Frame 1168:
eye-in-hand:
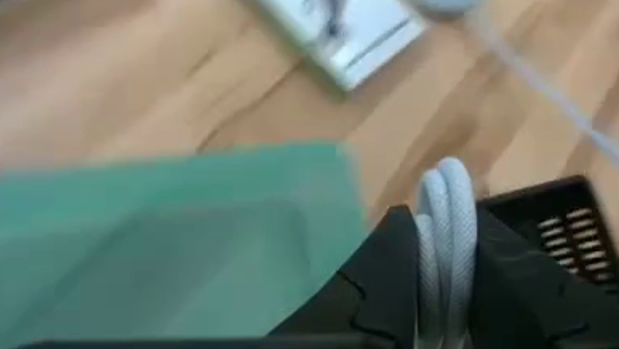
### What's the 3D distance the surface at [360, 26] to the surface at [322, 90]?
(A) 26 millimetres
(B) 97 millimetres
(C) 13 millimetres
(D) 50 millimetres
(D)

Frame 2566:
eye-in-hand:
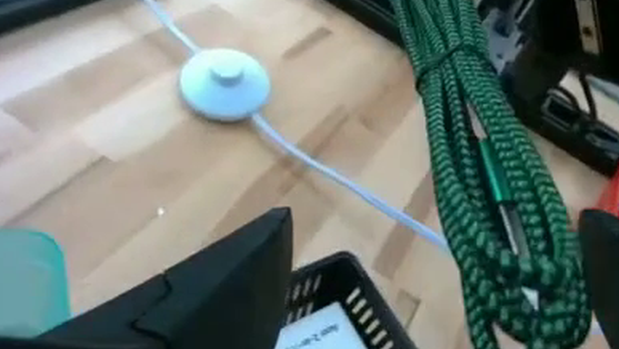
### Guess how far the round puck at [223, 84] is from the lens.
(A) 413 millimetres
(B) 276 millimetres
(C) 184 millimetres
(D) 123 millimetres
(A)

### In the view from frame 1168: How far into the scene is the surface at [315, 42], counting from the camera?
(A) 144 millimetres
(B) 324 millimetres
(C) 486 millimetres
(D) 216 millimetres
(B)

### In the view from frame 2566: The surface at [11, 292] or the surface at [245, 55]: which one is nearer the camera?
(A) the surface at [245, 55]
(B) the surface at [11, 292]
(B)

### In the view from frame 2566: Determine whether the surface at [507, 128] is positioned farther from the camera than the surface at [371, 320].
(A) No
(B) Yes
(A)

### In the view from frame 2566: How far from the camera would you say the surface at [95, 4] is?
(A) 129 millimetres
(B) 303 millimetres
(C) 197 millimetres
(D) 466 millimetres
(D)

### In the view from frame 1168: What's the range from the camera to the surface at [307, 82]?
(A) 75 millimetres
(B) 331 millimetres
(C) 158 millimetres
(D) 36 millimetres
(B)

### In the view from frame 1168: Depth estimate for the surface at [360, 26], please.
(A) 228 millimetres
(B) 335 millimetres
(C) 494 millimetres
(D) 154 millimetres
(B)

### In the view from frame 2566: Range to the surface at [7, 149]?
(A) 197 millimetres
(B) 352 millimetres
(B)

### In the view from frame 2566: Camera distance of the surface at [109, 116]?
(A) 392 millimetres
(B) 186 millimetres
(A)

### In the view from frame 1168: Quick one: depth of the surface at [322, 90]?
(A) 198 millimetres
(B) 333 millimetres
(B)

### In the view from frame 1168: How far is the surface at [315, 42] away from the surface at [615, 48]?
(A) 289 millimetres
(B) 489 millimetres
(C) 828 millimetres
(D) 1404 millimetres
(A)

